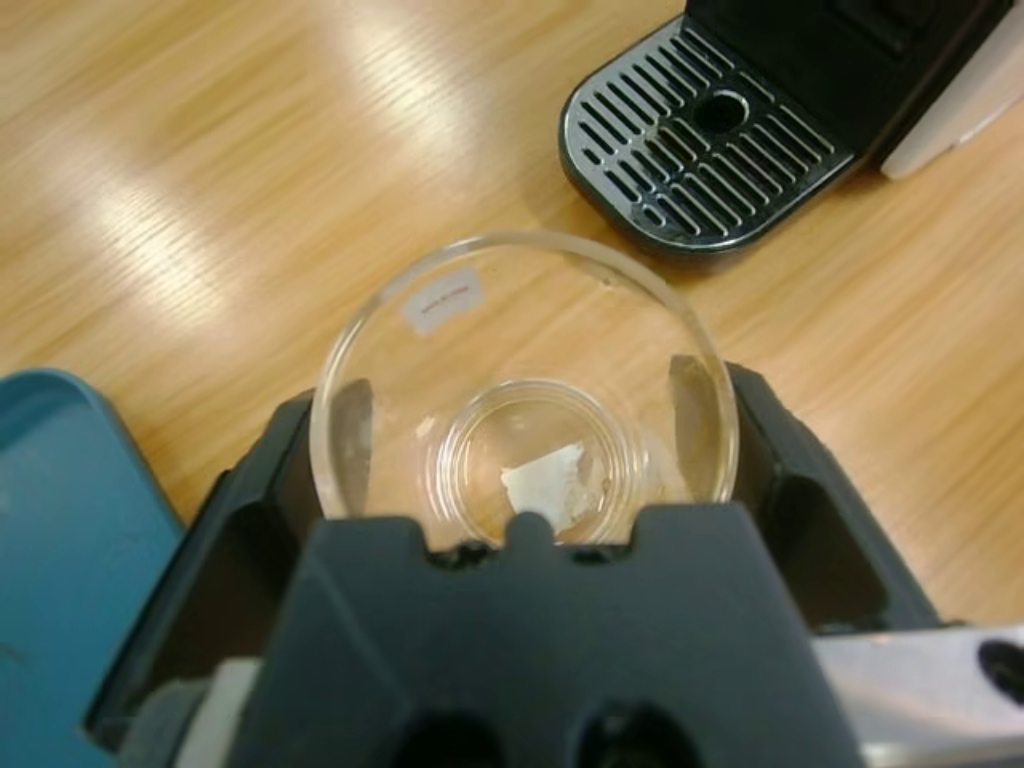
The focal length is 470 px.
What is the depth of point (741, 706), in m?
0.041
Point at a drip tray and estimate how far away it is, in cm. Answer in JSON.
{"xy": [684, 144], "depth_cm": 15.9}
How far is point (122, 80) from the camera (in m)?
0.214
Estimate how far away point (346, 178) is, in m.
0.193
